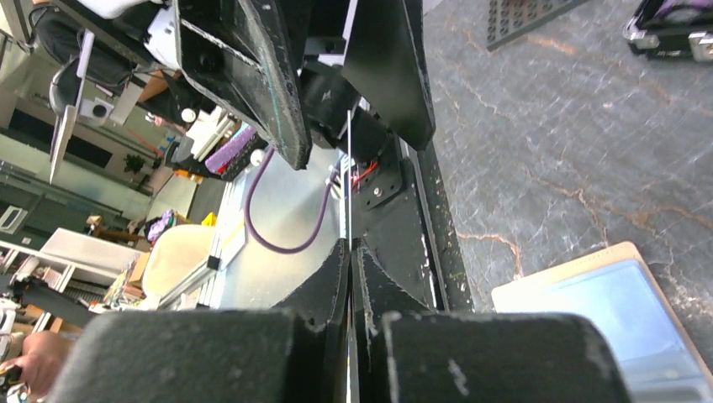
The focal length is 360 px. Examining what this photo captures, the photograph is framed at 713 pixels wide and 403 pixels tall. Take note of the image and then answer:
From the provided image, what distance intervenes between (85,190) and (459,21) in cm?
509.8

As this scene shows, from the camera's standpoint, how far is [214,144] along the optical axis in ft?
4.310

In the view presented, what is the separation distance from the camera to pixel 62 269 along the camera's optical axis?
297.9 cm

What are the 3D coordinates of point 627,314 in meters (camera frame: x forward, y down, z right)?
(0.217, 0.067, 0.165)

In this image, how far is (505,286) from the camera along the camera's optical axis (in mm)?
291

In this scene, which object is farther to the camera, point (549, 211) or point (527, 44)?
point (527, 44)

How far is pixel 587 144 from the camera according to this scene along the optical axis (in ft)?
0.969

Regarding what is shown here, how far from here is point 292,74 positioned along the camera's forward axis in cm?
12.1

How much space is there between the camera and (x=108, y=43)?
0.449m

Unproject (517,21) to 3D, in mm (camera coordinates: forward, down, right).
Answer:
(409, -206, 185)

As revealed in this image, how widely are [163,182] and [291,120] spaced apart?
5.214m

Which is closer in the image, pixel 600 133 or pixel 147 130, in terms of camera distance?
pixel 600 133

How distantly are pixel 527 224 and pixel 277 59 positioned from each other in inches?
10.25

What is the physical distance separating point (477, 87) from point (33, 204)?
521.3 cm

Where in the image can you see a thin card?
(347, 180)

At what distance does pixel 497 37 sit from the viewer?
425 mm

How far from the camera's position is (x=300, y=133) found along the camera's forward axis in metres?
0.124

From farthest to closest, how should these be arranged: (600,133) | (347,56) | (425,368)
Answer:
(600,133)
(347,56)
(425,368)
